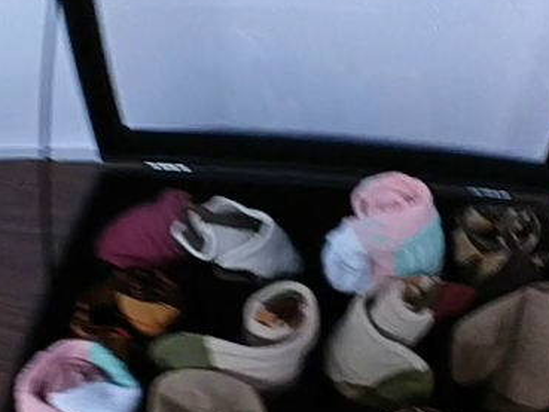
* **farther of point (24, 42) and point (543, 40):** point (24, 42)
* **farther of point (109, 195) and point (380, 268):** point (109, 195)
* **farther of point (252, 211) and point (517, 378):** point (252, 211)
* **true distance point (109, 195) to point (511, 106):** 0.295 m
* **point (511, 106) camera distance:** 0.310 m
* **estimated 3D distance, point (24, 42) to point (543, 40):** 0.437 m
